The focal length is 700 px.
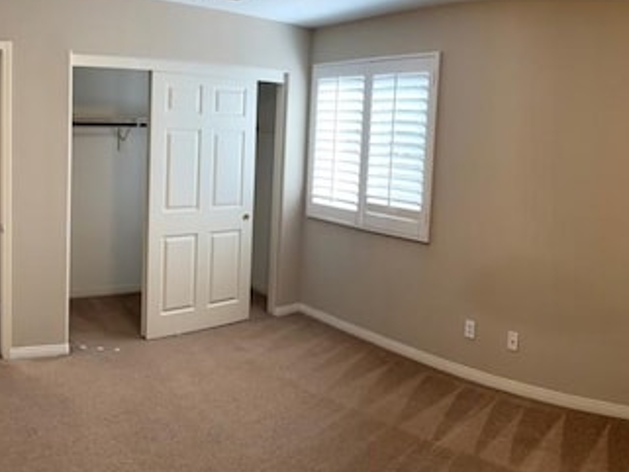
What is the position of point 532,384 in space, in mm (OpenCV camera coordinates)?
(1247, 852, 4050)

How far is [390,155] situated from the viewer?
4649 mm

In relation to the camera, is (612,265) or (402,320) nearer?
(612,265)

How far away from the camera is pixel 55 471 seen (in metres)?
3.08

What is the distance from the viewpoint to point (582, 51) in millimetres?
3722

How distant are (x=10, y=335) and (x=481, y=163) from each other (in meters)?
3.07

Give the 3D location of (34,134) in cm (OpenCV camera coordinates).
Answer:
(-170, -62, 428)

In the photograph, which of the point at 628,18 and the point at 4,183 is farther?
the point at 4,183

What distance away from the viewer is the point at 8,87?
4.17 metres

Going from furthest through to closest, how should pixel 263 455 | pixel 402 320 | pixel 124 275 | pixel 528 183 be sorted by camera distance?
pixel 124 275
pixel 402 320
pixel 528 183
pixel 263 455

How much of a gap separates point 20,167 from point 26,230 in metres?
0.39

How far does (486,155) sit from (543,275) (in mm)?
761

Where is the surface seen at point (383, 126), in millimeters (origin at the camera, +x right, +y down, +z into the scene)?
(461, -738, 4693)

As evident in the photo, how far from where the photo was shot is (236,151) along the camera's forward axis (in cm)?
514

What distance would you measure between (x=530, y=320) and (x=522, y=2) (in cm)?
179

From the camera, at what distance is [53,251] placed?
4.47 meters

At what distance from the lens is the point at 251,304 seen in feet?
19.1

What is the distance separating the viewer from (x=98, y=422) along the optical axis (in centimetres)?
356

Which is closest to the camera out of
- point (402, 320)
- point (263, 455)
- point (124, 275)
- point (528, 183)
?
point (263, 455)

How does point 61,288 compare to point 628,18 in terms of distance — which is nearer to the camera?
point 628,18

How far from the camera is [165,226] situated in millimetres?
4870

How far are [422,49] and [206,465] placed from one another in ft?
9.07

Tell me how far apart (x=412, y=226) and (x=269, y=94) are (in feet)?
6.30
